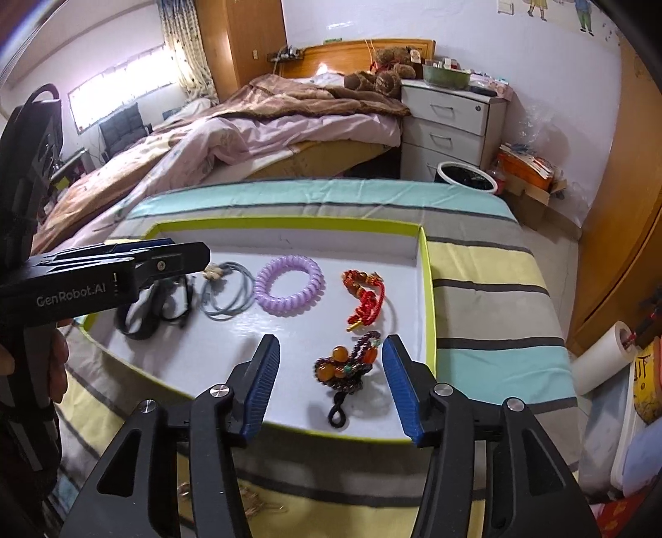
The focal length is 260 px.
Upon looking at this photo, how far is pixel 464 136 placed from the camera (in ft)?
2.625

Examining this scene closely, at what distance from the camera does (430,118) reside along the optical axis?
0.848 m

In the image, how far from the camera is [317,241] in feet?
0.703

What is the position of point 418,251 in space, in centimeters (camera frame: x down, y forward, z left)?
(-2.1, 19.3, -7.1)

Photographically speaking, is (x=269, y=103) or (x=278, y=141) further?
(x=269, y=103)

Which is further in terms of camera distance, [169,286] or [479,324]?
[169,286]

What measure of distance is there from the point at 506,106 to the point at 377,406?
1385 mm

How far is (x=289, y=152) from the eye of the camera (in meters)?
0.757

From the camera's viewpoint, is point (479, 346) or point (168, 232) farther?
point (168, 232)

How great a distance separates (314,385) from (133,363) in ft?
0.504

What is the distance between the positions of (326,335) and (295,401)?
0.161ft

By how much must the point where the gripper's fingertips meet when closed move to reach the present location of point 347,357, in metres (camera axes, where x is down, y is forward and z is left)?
(0.004, -0.005, -0.008)

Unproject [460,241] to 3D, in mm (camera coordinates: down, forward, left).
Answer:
(-34, 214, -123)

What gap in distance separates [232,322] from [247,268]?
54mm

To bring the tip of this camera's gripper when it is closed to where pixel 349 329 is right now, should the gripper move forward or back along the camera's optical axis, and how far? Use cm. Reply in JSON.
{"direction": "forward", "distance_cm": 3.2}

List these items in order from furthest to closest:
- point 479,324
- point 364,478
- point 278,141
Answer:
point 278,141 > point 479,324 > point 364,478

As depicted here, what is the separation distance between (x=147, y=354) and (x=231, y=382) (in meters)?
0.141

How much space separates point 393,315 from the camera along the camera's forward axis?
0.561 ft

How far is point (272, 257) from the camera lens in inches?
8.67

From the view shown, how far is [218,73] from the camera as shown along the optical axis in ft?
5.576

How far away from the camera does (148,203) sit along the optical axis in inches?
13.85

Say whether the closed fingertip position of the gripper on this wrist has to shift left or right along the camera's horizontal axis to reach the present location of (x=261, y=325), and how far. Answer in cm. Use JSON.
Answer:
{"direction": "left", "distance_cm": 4.9}

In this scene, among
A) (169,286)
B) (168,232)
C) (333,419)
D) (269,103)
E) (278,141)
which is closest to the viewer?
(333,419)

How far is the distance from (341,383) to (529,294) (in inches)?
6.77

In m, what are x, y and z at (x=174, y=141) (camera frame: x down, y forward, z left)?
(-0.666, 0.942, 0.755)

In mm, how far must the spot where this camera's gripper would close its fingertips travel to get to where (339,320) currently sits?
44

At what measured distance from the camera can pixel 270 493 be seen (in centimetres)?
10.1
